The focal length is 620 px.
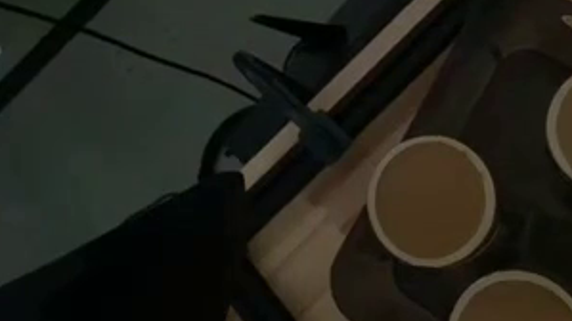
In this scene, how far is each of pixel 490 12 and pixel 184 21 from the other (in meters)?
1.250

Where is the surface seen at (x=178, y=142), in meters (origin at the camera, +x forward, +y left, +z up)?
(1.479, 0.240, 0.045)

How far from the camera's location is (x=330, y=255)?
407mm

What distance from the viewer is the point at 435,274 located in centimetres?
35.9

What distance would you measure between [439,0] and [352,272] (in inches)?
7.15

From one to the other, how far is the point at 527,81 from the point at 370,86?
0.100 m

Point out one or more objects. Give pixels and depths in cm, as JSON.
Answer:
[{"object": "brown-grey bin", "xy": [502, 73], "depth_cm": 37.1}]

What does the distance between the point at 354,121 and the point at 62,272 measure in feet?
1.104

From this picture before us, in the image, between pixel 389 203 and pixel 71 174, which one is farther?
pixel 71 174

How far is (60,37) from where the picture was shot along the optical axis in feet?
5.462

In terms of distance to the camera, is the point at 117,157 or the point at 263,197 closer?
the point at 263,197

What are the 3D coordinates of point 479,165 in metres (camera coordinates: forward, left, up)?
(0.263, -0.084, -0.002)

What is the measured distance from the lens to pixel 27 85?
5.528 feet

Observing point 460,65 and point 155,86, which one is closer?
point 460,65

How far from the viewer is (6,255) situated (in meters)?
1.626

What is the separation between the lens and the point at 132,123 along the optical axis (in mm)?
1539

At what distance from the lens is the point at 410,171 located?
0.914 feet

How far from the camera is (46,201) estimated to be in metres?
1.602
